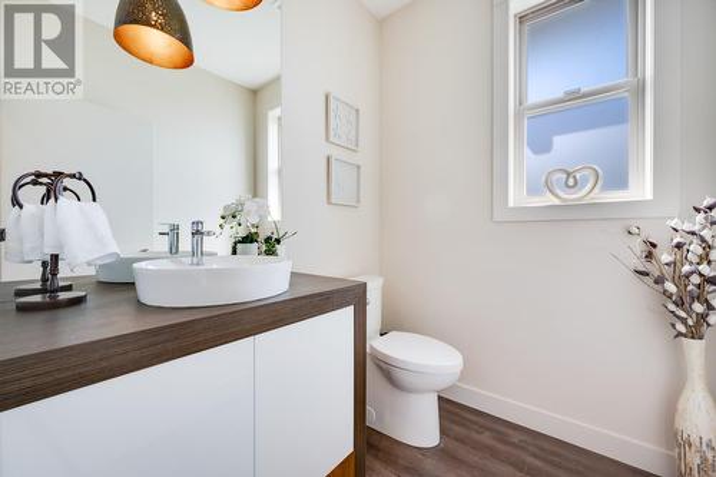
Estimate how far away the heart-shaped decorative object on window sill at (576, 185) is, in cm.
148.8
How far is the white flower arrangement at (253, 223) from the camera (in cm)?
130.4
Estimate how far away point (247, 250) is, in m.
1.294
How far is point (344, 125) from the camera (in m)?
1.844
